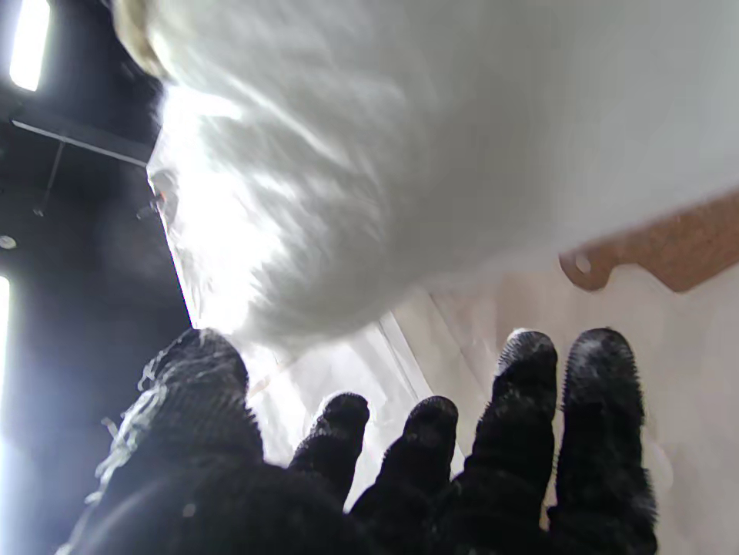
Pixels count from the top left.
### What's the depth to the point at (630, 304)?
44.4 centimeters

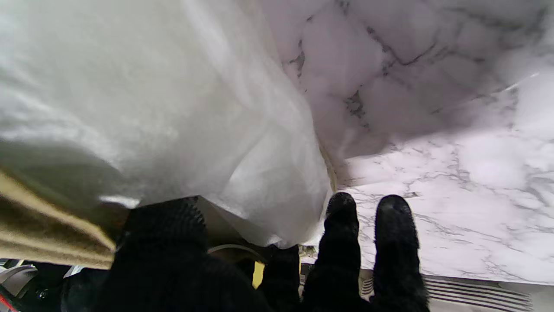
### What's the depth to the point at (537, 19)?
7.9 centimeters

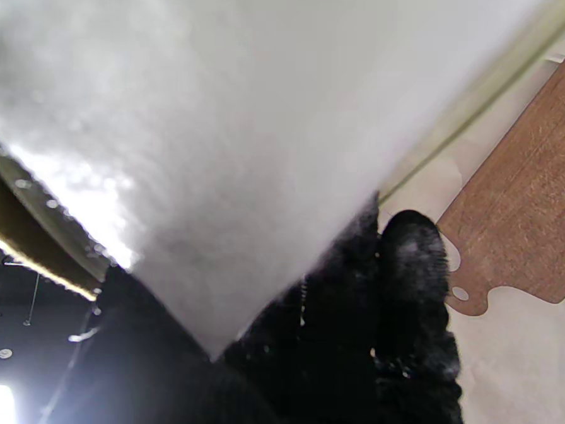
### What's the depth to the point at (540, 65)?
44.7 centimeters

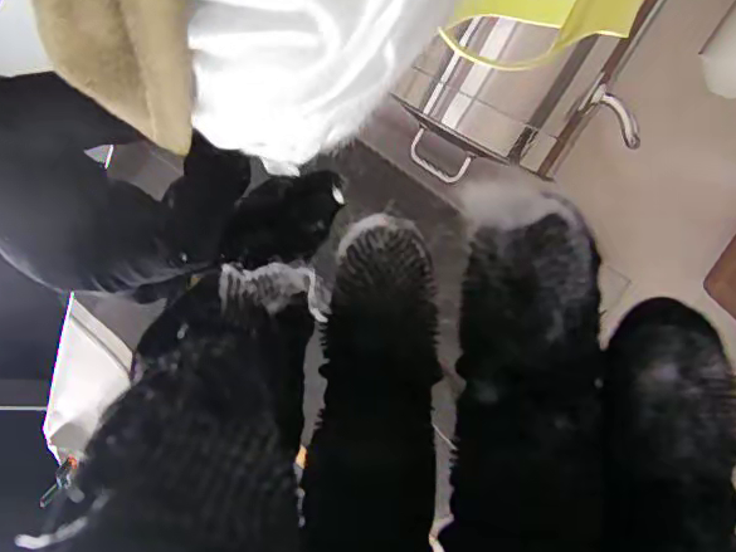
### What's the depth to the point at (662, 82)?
53.6 centimeters

